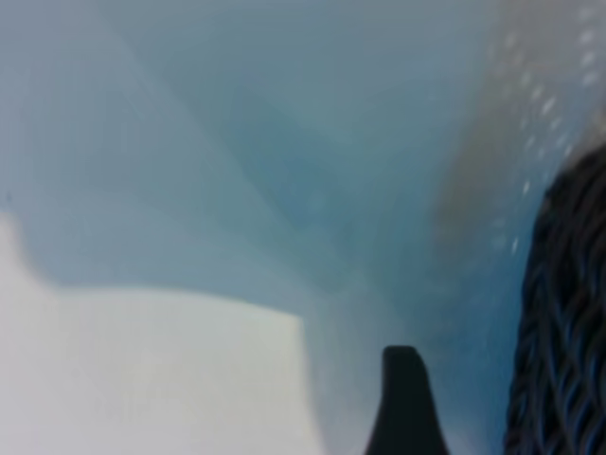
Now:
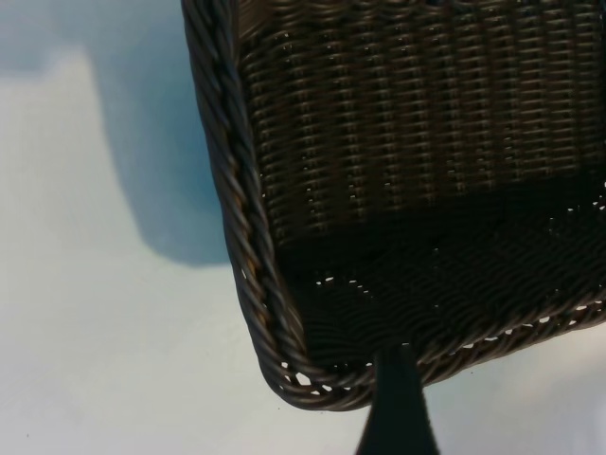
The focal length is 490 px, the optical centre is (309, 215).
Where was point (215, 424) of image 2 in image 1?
out of view
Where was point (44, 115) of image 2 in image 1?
[168, 362]
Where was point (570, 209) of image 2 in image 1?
out of view
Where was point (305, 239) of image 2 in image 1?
out of view
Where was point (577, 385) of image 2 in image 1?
out of view
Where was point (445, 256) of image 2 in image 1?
out of view
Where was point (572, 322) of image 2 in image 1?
out of view
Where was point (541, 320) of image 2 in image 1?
out of view
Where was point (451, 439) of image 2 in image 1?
out of view
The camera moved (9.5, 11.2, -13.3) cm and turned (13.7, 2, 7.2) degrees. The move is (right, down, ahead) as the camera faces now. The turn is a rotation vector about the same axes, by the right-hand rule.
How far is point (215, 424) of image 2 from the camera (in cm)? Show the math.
Match in image 1: out of view, so can't triangulate
Estimated depth ~ 30.3 cm
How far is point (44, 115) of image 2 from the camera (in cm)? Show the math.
Match in image 1: (168, 362)
Lens distortion: small
Corrected for the turn = (168, 362) rotated by (-13.7, -2, -7.2) degrees = (162, 526)
Parallax in y = 526 - 115 = 411 px
Pixels from centre = 526 - 215 = 311 px
Depth = (focal length * move down - pixels from centre * move ahead) / parallax = (490 * 11.2 - 311 * (-13.3)) / 411 = (5488 - (-4136.3)) / 411 = 9624.3 / 411 = 23.4 cm
